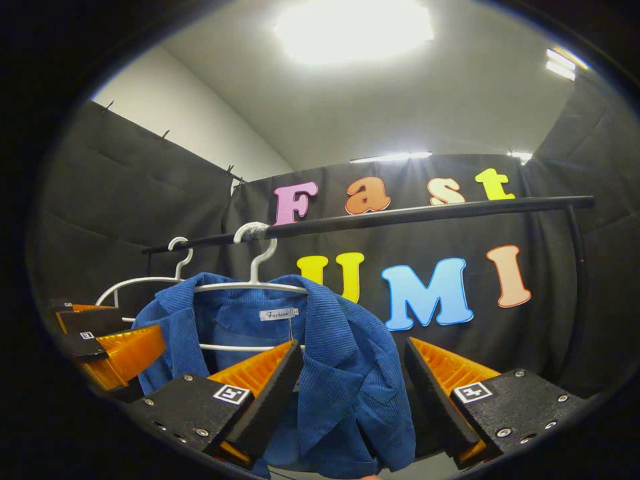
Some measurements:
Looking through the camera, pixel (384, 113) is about 1.80m away.
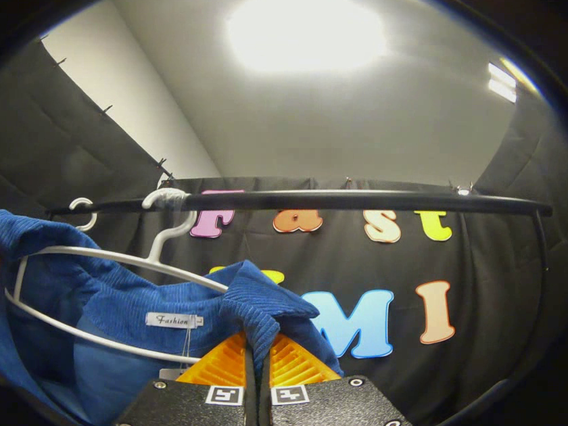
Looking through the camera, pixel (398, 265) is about 0.76m away.
